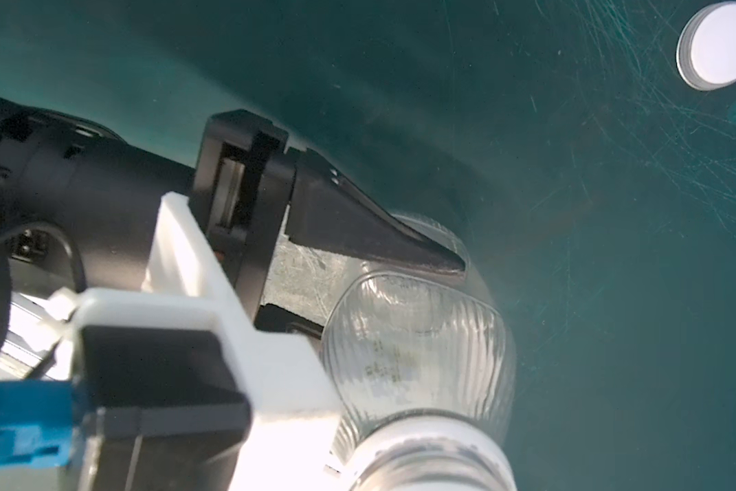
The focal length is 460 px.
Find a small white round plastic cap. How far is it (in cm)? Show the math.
Location: (721, 41)
Opposite edges: (707, 7), (732, 82)
Size in pixels = sqrt((732 - 707)**2 + (82 - 7)**2) = 79 px
True size ~ 4.1 cm
Depth = focal length * true size / size in pixels = 460 * 4.1 / 79 = 23.9 cm
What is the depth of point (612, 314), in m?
0.317
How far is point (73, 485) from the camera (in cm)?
7.7
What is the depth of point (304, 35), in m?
0.266
